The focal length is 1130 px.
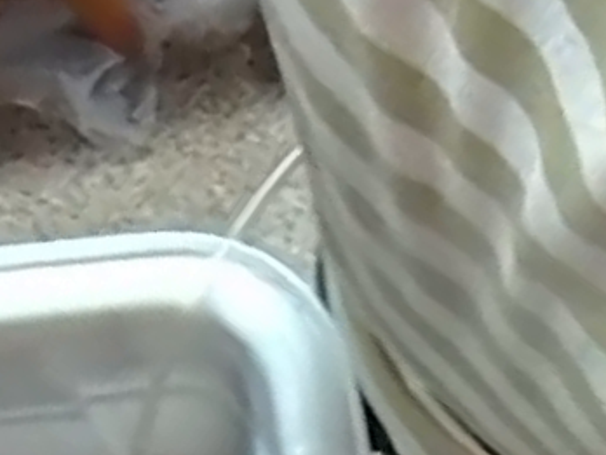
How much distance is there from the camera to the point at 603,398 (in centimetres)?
27.5

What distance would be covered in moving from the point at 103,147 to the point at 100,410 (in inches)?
31.24

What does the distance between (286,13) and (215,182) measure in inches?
44.69

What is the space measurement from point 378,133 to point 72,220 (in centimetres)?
118.9

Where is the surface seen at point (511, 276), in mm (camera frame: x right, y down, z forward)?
(51, 12, 278)

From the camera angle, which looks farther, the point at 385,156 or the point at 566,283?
the point at 385,156

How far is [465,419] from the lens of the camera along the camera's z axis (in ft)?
1.438

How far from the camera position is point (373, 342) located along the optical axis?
1.514ft

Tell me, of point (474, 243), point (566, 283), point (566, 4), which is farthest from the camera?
point (474, 243)

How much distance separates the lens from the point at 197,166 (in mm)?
1450

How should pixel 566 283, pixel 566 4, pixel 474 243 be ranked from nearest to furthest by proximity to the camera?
pixel 566 4, pixel 566 283, pixel 474 243

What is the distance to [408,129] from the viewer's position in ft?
0.912

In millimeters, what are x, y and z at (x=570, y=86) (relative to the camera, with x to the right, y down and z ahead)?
(53, -28, 227)

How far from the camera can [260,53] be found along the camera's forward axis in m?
1.487

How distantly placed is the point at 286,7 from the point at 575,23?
87mm

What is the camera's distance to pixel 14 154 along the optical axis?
57.05 inches

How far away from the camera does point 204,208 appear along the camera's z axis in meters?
1.399

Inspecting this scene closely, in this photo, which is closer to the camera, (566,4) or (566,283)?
(566,4)

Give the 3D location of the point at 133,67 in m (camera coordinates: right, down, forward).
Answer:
(-0.214, -0.201, 1.447)

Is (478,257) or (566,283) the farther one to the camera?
(478,257)

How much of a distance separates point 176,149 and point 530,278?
3.974ft

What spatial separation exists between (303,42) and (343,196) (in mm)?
63

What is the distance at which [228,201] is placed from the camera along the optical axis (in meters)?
1.406
